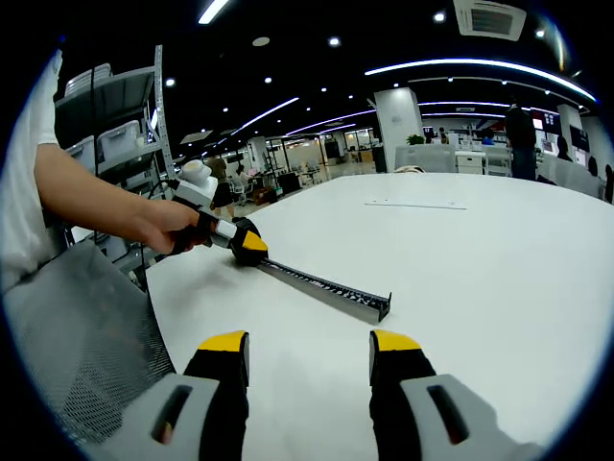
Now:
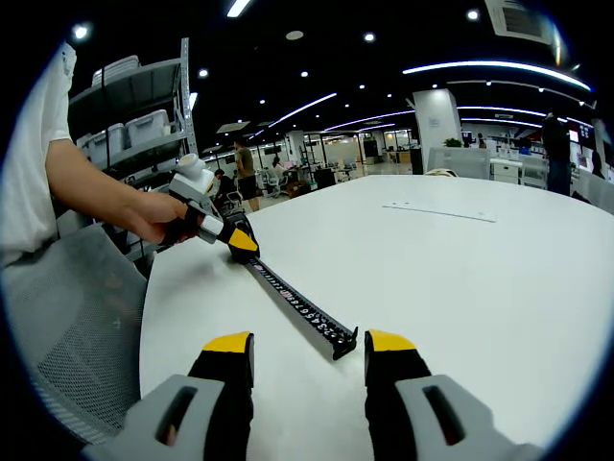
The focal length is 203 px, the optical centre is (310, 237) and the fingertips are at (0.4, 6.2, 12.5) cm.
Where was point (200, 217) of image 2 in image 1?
[213, 222]
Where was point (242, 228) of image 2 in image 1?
[252, 230]
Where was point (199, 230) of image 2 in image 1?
[211, 235]
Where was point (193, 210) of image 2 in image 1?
[205, 216]
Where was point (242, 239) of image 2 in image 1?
[254, 241]
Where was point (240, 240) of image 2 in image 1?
[253, 242]
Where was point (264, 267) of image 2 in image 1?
[279, 266]
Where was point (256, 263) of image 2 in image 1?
[269, 263]
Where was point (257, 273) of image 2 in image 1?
[275, 271]
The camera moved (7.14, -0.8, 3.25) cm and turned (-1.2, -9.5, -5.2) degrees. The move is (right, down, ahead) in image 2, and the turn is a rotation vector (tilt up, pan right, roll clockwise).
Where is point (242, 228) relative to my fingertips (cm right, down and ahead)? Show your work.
Same point in image 1: (252, 230)
Lens distortion: small
Without the rotation = (252, 230) rotated by (1.2, 9.5, 5.2) degrees = (288, 222)
Shift in x = 288 - 242 = 46 px
Pixels from centre = 288 - 310 = -22 px
Depth = (focal length * move right - pixels from centre * move ahead) / shift = (203 * 7.14 - (-22) * 3.25) / 46 = (1449.42 - (-71.5)) / 46 = 1520.92 / 46 = 33.1 cm
Right of the camera ~ -11.5 cm
Down from the camera ~ -1.6 cm
Offset = (right, down, depth) - fingertips = (-11.5, -1.6, 33.1) - (0.4, 6.2, 12.5) = (-11.9, -7.8, 20.6) cm
Would the fingertips close on that exact spot? no
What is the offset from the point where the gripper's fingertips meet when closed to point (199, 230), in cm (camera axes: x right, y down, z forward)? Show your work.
Same point in image 1: (211, 235)
Lens distortion: too large to triangulate
Estimated depth ~ 29.3 cm
Right of the camera ~ -17.9 cm
Down from the camera ~ -1.2 cm
Offset = (right, down, depth) - fingertips = (-17.9, -1.2, 29.3) - (0.4, 6.2, 12.5) = (-18.3, -7.4, 16.8) cm
Would the fingertips close on that exact spot? no
